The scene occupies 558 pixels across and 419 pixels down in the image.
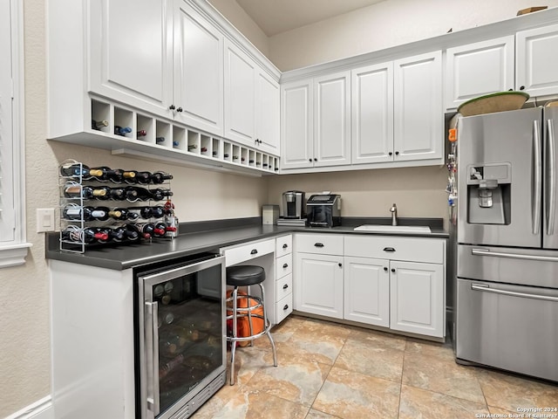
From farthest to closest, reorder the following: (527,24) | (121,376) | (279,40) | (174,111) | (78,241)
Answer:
(279,40) > (527,24) > (174,111) > (78,241) > (121,376)

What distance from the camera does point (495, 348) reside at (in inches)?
72.9

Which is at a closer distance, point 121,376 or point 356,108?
point 121,376

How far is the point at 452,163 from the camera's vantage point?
227 centimetres

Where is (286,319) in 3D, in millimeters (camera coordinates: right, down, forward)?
(71, 1049, 2738)

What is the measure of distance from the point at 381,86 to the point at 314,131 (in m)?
0.75

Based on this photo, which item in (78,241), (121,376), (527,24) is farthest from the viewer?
(527,24)

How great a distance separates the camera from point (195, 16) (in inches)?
76.4

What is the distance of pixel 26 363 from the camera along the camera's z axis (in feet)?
4.63

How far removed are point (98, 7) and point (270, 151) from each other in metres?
1.80

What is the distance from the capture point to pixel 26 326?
1411 millimetres

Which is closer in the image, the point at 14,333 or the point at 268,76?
the point at 14,333

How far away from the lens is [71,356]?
4.54 ft

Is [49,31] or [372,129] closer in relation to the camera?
[49,31]

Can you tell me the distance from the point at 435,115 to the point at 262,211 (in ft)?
6.48

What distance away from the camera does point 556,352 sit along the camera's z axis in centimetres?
172

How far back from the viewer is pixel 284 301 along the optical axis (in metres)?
2.58

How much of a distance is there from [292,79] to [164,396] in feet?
9.63

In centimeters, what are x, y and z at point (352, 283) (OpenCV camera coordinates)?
(65, 65, 250)

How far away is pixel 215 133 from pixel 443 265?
2021mm

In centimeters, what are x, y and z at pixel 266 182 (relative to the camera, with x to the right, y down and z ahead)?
(-16, -33, 360)

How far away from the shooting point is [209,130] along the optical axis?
6.82 ft

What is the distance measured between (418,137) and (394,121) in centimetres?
26
